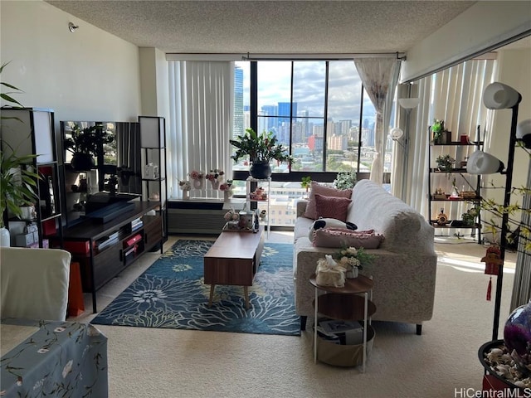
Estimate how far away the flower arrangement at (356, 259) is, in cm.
270.7
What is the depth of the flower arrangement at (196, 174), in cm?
570.7
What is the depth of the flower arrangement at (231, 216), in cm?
446.1
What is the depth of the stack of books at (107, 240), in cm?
359.6
